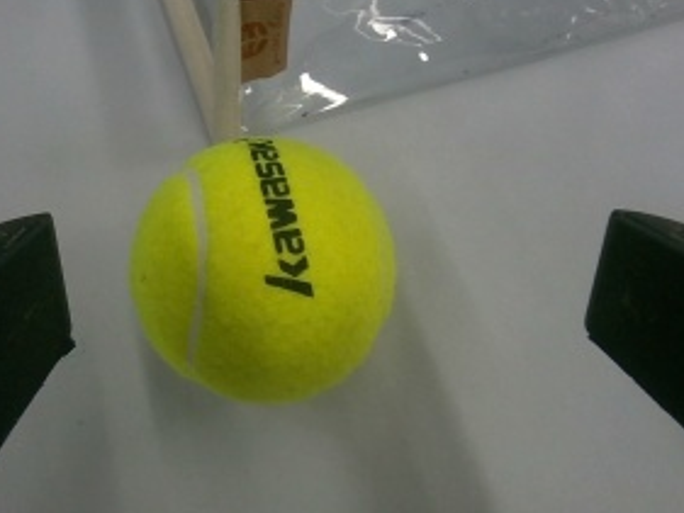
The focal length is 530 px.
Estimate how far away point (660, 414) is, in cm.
14.8
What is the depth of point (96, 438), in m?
0.155
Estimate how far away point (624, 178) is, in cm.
17.8
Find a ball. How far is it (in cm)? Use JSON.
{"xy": [261, 268], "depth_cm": 10.5}
